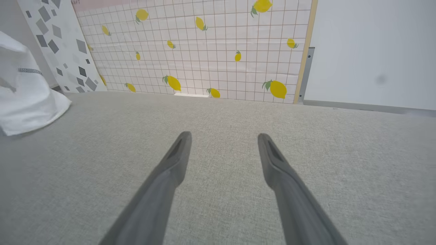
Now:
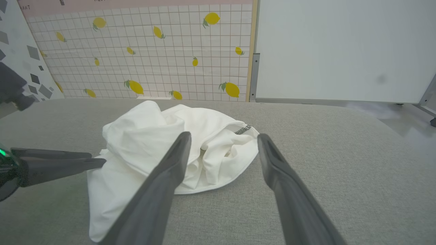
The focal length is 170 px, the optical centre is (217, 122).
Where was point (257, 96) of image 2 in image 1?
[305, 97]
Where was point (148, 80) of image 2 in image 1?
[186, 76]
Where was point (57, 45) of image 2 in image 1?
[102, 39]
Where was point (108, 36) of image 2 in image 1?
[149, 29]
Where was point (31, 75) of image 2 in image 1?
[79, 67]
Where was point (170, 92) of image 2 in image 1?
[208, 90]
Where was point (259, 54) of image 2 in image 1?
[313, 48]
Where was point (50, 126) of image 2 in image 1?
[78, 122]
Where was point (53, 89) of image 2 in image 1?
[97, 82]
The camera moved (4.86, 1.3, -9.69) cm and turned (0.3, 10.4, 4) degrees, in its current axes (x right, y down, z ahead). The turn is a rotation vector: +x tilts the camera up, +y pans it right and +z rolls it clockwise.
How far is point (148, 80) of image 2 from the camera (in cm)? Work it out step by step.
In image 1: (186, 76)
Lens distortion: small
Without the rotation = (186, 76) rotated by (-0.3, -10.4, -4) degrees = (149, 78)
Parallax in y = 78 - 80 = -2 px, too small to triangulate
Depth ≈ 99.0 cm
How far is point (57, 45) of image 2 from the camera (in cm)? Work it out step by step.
In image 1: (102, 39)
Lens distortion: too large to triangulate
Depth ≈ 93.3 cm
